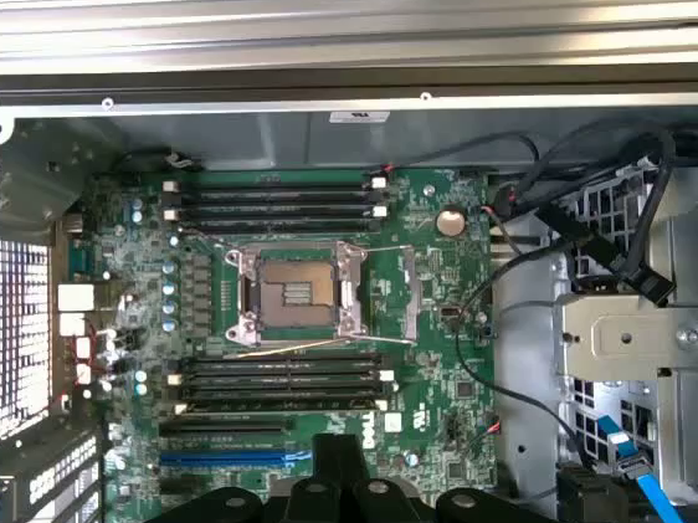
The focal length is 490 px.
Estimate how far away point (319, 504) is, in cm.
9.8
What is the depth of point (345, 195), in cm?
35.6
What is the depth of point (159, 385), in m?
0.354
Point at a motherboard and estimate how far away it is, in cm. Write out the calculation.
Pixel: (277, 309)
Edges: (72, 355), (452, 339)
Apparent span = √((452 − 72)² + (355 − 339)²) = 380 px
True span ≈ 27.0 cm
Depth = focal length × true span / apparent span = 490 × 27.0 / 380 = 34.8 cm
